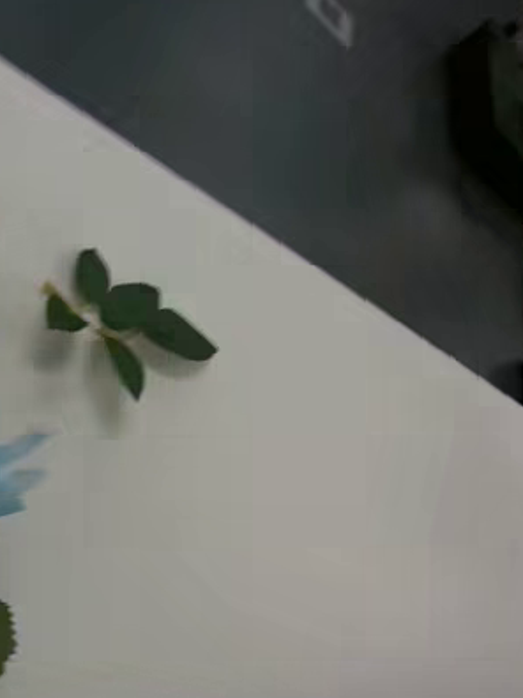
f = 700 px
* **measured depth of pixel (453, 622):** 62.5 centimeters
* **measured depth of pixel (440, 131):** 281.2 centimeters
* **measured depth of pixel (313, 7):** 242.1 centimeters
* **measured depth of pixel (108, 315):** 46.2 centimeters
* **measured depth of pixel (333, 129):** 226.7 centimeters
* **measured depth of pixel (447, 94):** 296.3 centimeters
